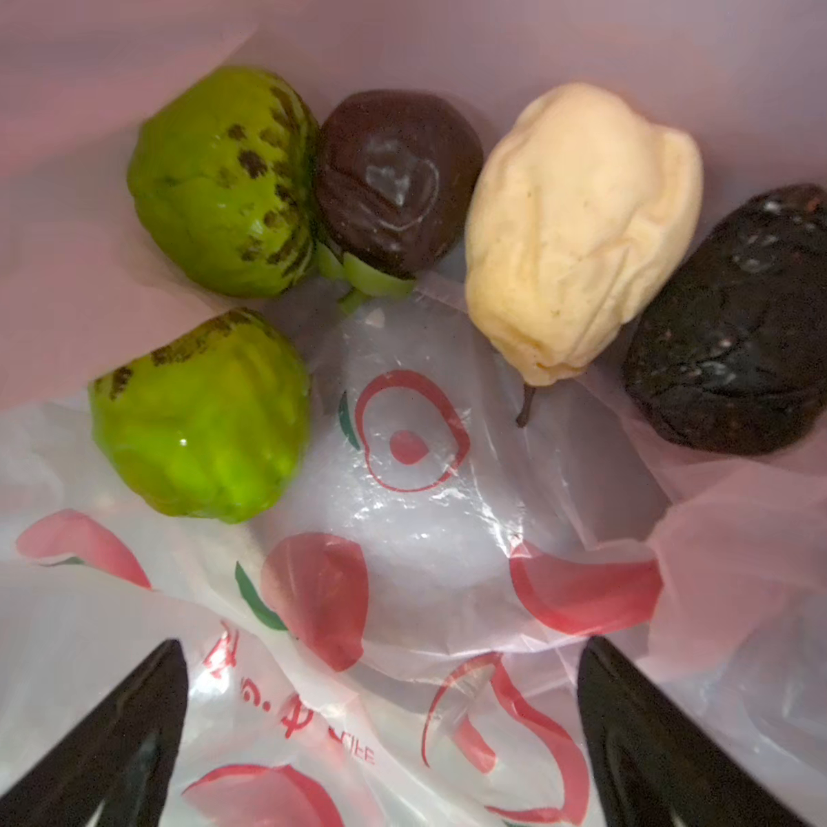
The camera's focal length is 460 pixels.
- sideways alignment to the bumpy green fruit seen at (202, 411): Left: 2.0 inches
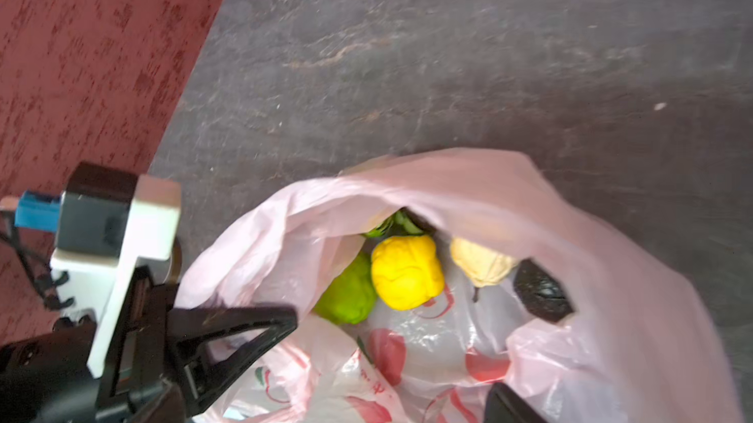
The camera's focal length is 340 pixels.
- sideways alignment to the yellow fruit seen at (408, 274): Right: 2.9 inches
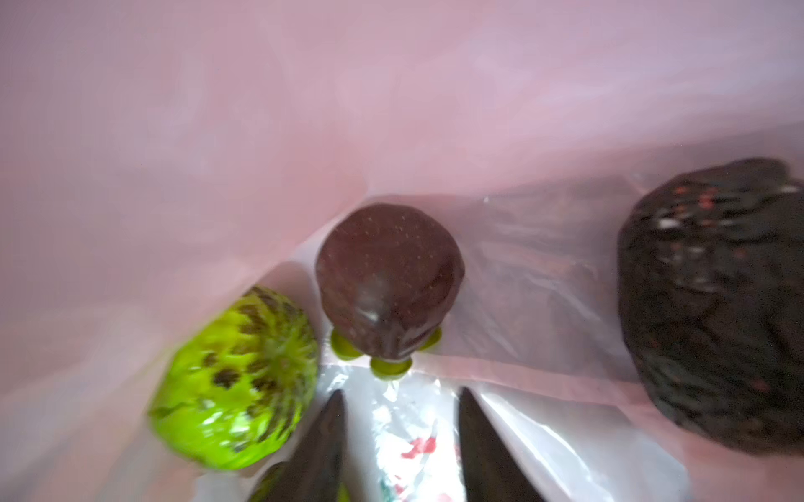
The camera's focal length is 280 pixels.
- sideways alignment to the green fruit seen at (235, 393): Left: 2.5 inches
